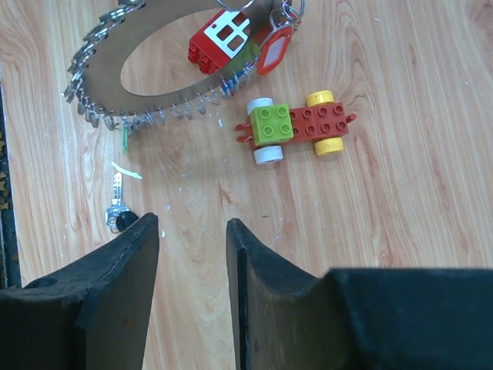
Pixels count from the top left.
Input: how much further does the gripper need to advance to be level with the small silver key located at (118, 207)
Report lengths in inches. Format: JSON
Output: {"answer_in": 4.2}
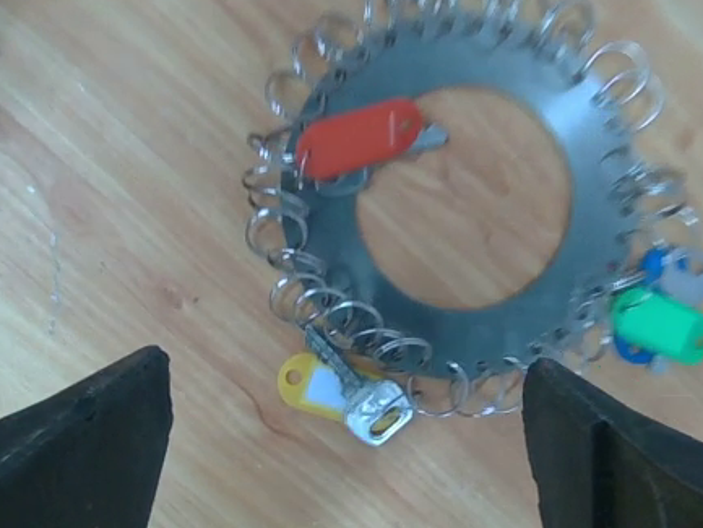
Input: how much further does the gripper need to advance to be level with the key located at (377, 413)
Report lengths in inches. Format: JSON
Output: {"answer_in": 2.0}
